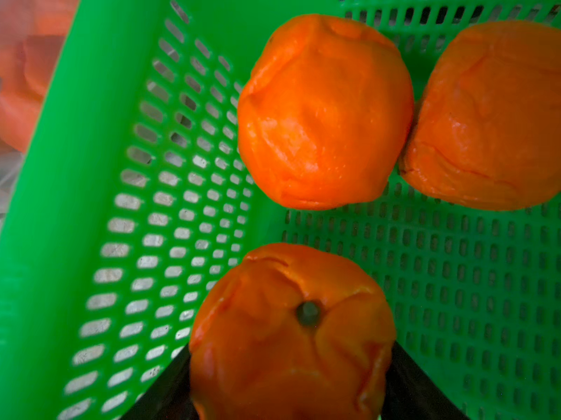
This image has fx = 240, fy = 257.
[request] Checking: how far is the surface at (115,27) from the surface at (559,76)? (in mm) Digits only.
[reply] 146
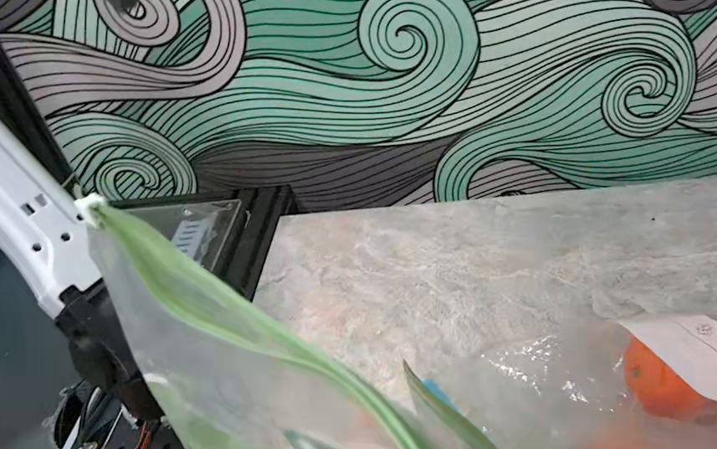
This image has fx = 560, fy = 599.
[request] Checking: how far is the surface at (661,383) from the surface at (474,134)? (in mm) Digits only.
[reply] 407
